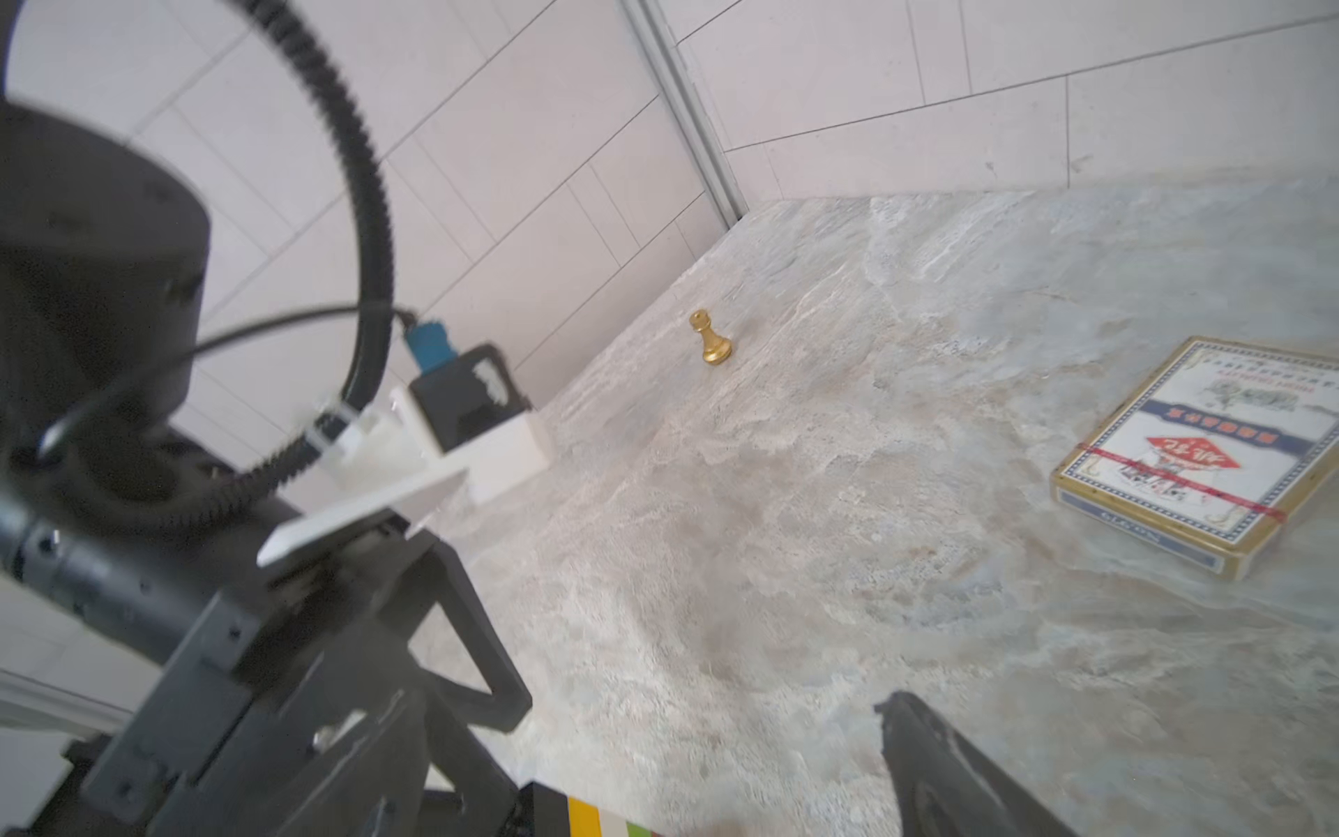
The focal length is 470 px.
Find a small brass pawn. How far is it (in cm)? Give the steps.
Position in the image: (713, 340)
Endpoints: (690, 315), (725, 360)
Apparent size = sqrt((725 - 690)^2 + (360 - 315)^2) = 57 px
Physical size ≈ 5.2 cm
Distance = focal length * physical size / apparent size = 470 * 5.2 / 57 = 42.9 cm
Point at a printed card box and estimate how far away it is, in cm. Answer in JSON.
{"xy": [1196, 456], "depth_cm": 18.2}
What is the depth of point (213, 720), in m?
0.116
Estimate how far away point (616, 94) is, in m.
0.604
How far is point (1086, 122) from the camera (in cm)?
30.7
